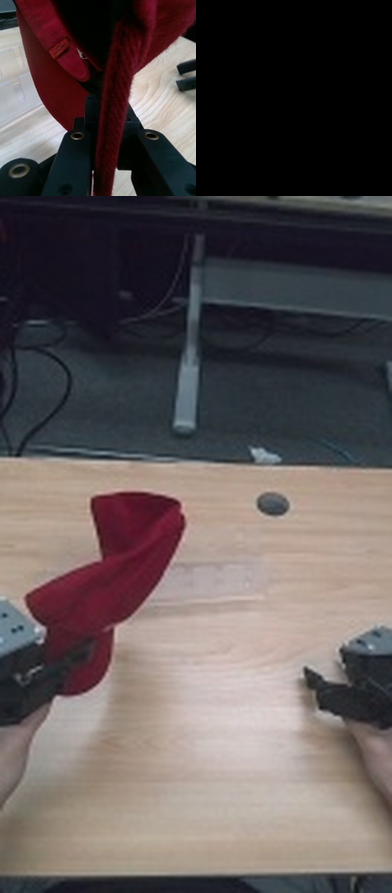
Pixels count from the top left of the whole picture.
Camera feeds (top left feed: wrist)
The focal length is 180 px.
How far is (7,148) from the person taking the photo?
21.2 cm

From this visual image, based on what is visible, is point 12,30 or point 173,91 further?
point 12,30

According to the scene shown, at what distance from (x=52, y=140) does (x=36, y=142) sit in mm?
21

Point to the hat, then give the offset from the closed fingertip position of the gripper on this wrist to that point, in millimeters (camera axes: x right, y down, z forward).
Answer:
(117, 61), offset (4, -17, -59)

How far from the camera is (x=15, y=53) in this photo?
264 millimetres

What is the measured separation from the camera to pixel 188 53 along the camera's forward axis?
46.0 centimetres

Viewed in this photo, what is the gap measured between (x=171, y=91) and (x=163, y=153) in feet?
0.990

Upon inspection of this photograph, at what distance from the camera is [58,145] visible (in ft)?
0.742

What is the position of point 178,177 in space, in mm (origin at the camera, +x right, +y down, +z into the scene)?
(24, 23, 53)

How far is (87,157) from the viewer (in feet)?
0.203

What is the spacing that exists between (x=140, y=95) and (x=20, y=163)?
11.11 inches

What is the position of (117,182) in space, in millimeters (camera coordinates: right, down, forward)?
(22, 99, 206)

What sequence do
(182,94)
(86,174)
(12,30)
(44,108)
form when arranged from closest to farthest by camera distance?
(86,174) → (44,108) → (182,94) → (12,30)

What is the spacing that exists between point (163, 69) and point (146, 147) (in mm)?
355

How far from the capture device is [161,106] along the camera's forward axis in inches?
12.09

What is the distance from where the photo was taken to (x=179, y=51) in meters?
0.461

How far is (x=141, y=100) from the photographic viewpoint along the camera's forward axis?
31.1cm

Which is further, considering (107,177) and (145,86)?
(145,86)
